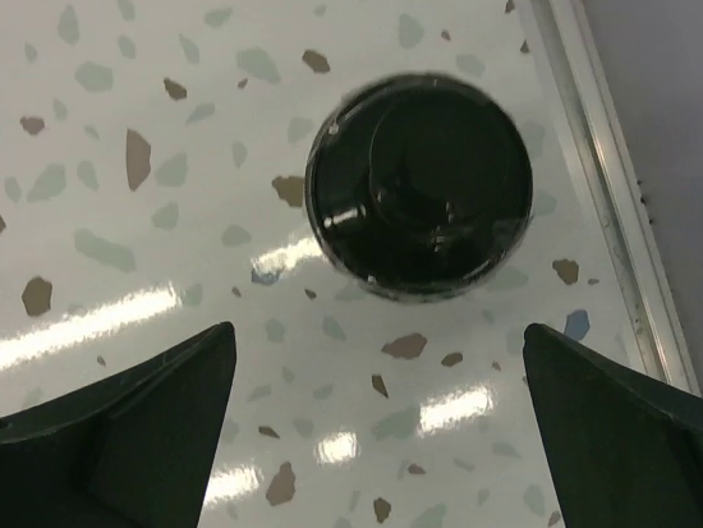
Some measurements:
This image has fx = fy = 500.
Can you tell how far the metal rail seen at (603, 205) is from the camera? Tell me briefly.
The distance from the camera to the metal rail seen at (603, 205) is 23.2 cm.
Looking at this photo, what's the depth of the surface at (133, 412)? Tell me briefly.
The surface at (133, 412) has a depth from the camera of 9.3 cm.
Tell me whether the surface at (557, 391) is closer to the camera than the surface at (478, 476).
yes
